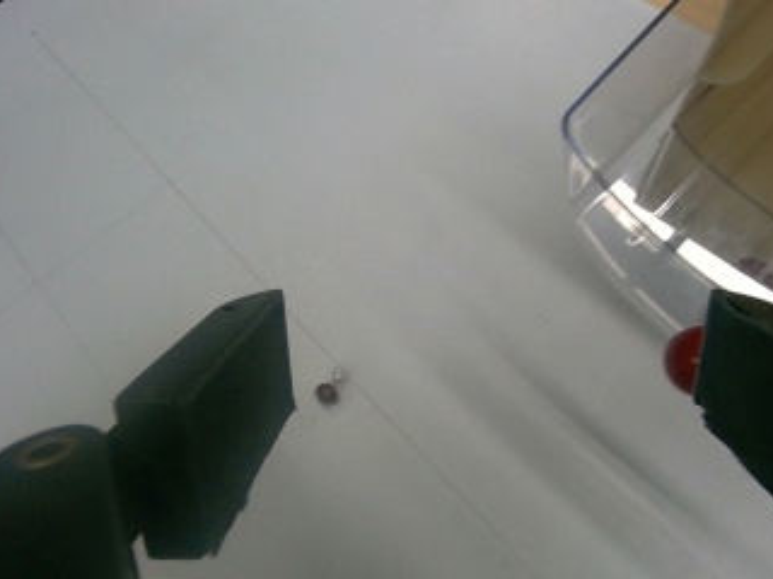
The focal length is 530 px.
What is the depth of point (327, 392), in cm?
25.6
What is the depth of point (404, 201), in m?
0.296
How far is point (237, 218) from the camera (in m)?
0.301
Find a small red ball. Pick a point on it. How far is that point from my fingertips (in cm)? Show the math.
Where the fingertips would meet: at (487, 319), depth ≈ 11.2 cm
Small red ball: at (687, 355), depth ≈ 11.3 cm
Ahead = object depth - fingertip depth = 11.3 - 11.2 = 0.1 cm
Right of the fingertips ≈ 4.3 cm
Down from the fingertips ≈ 0.8 cm
Straight-line distance = √(ahead² + right² + down²) = √(0.1² + 4.3² + 0.8²) = 4.4 cm
